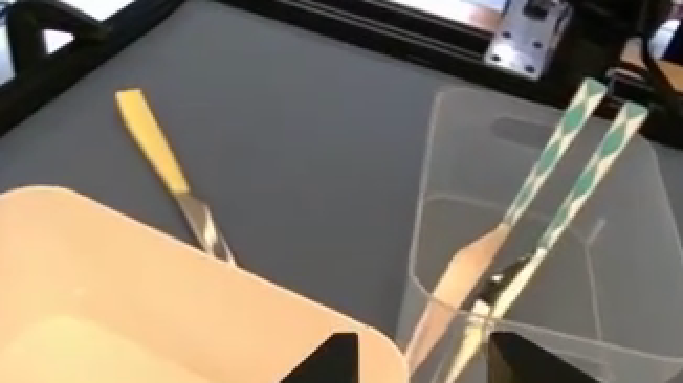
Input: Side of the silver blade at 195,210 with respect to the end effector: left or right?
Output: left
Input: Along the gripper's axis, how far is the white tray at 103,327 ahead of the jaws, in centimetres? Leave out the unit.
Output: 21.1
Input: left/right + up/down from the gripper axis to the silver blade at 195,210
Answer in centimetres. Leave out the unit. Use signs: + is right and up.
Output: (-11.1, -6.9)
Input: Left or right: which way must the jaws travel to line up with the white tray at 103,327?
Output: left
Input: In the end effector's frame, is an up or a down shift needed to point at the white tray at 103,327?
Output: down
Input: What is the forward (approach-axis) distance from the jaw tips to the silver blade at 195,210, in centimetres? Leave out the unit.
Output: 30.2
